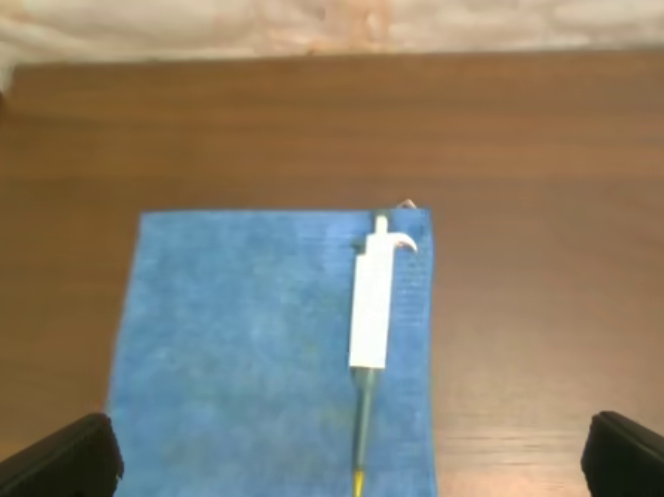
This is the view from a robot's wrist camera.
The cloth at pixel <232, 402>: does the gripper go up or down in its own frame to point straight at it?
Move down.
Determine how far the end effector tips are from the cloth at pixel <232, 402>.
Distance is 34.3 centimetres.
